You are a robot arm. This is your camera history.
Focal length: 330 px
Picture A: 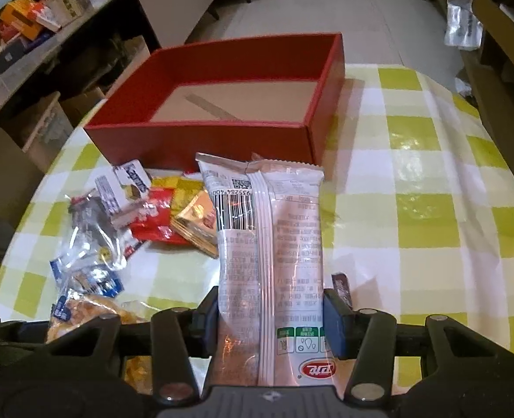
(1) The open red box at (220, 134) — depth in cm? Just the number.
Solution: 29.2
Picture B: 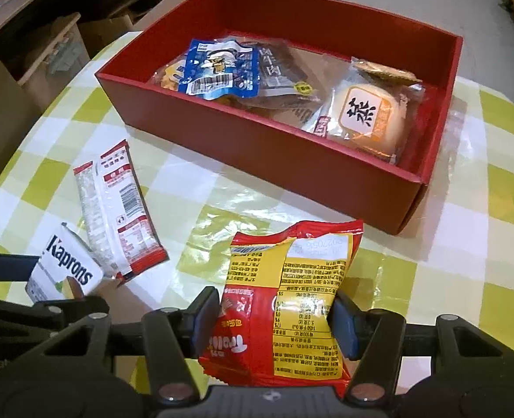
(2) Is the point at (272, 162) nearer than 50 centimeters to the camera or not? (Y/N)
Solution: Y
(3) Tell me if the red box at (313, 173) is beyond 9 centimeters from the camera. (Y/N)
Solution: Y
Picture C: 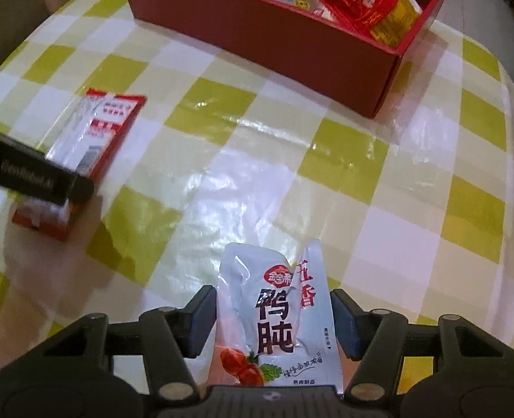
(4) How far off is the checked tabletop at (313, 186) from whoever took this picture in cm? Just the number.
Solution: 21.5
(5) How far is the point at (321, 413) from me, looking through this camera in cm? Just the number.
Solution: 4.9
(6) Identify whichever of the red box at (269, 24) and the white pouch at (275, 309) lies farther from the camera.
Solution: red box
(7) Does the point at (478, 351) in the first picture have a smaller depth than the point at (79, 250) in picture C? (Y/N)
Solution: Y
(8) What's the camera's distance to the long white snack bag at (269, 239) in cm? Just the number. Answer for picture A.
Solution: 12.7
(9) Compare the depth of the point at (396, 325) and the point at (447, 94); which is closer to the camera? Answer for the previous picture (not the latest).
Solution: point at (396, 325)
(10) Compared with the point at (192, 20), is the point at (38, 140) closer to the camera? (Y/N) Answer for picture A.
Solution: Y
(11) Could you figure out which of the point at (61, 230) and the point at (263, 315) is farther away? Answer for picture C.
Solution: point at (61, 230)
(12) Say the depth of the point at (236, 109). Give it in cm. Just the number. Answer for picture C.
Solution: 24.3
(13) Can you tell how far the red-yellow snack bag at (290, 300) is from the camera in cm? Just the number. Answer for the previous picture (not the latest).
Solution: 12.8
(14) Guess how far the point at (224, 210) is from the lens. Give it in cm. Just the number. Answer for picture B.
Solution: 24.7
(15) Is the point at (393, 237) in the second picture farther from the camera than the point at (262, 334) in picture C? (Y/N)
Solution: Y
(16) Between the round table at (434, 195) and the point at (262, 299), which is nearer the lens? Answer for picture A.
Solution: point at (262, 299)
